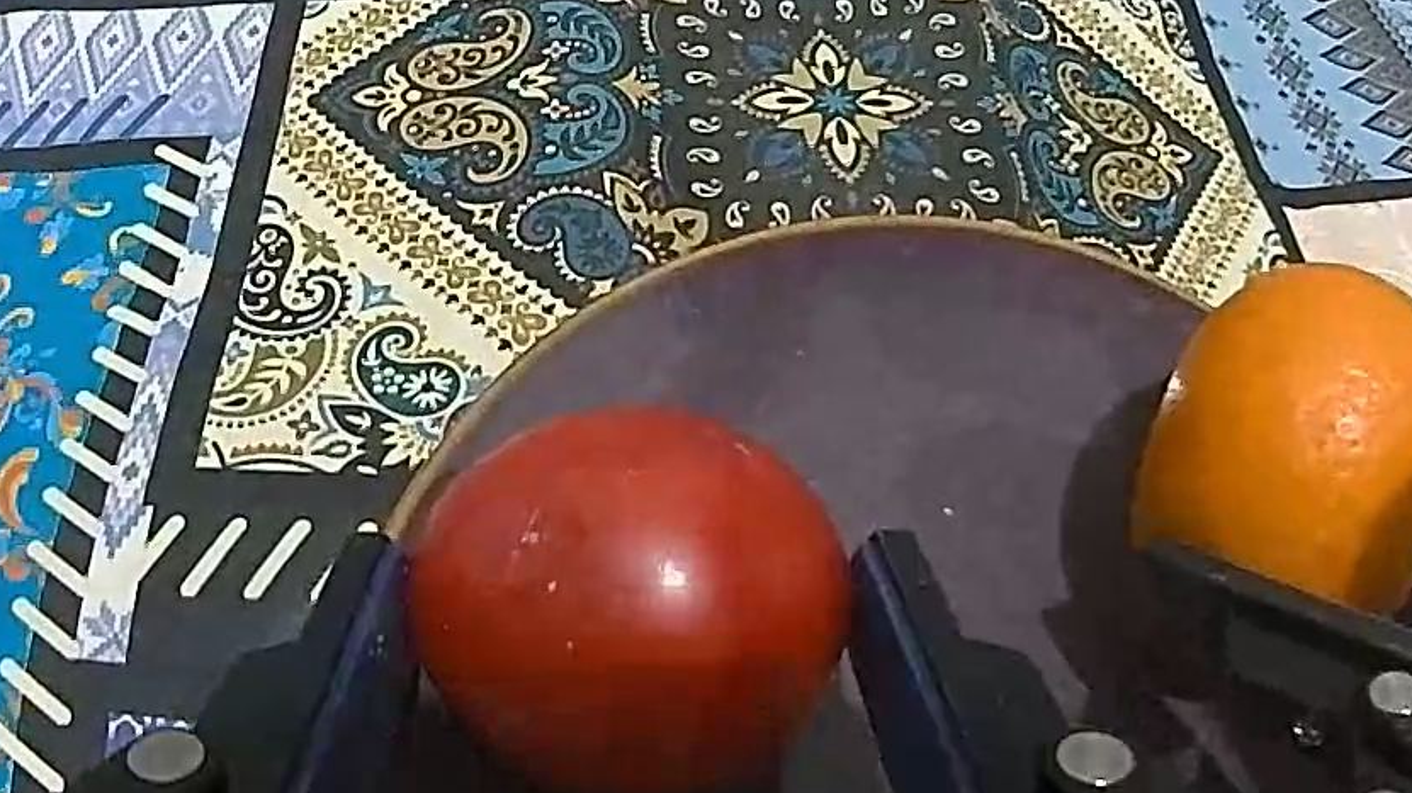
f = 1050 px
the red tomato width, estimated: 1.8 inches
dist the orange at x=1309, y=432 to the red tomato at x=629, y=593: 3.7 inches
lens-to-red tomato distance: 3.9 inches
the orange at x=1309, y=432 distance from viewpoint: 4.7 inches
